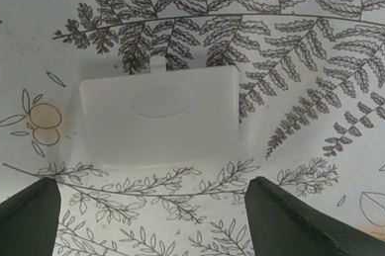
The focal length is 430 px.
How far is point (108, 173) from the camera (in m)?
0.153
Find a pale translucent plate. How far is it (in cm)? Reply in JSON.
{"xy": [159, 115], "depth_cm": 13.8}
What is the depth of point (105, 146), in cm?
14.6
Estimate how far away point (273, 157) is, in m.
0.154
